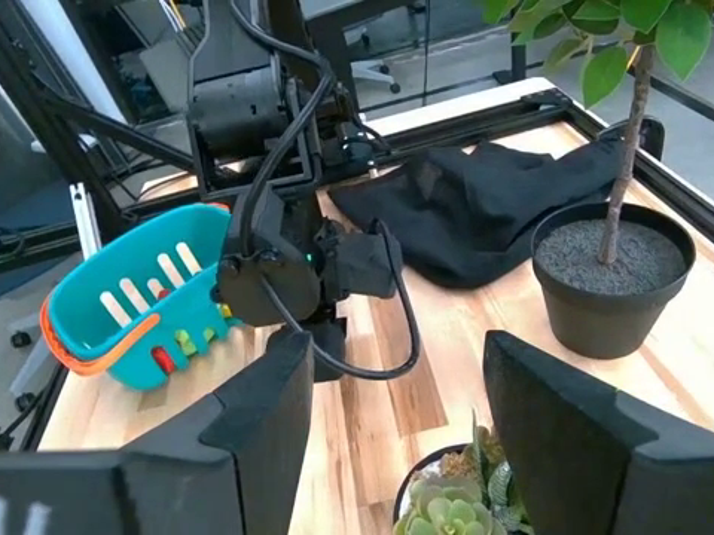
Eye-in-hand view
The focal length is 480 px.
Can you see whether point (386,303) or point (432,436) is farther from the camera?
point (386,303)
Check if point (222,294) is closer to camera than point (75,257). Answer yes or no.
yes
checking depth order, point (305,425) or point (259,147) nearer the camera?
point (305,425)
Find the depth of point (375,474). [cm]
39.0 cm
